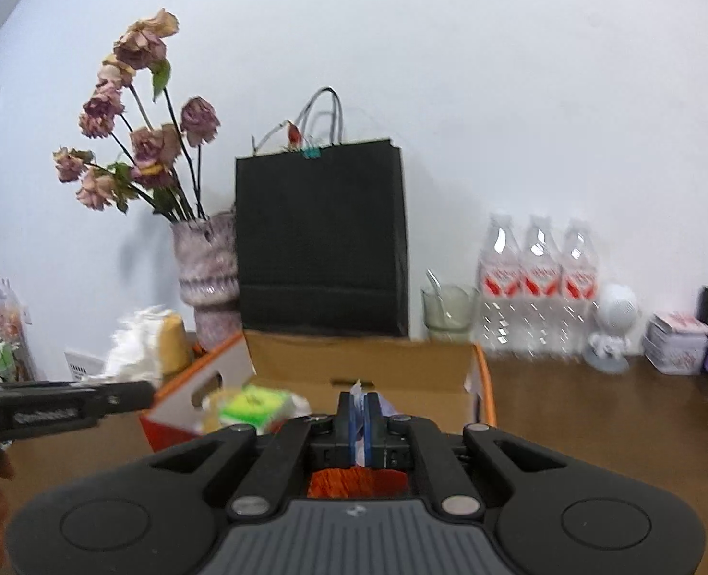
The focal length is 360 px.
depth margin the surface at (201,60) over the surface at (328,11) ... 3.4in
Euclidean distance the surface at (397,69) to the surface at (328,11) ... 7.2in
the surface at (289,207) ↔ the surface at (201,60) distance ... 17.0in
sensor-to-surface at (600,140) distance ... 17.2in
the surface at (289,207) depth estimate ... 20.0in
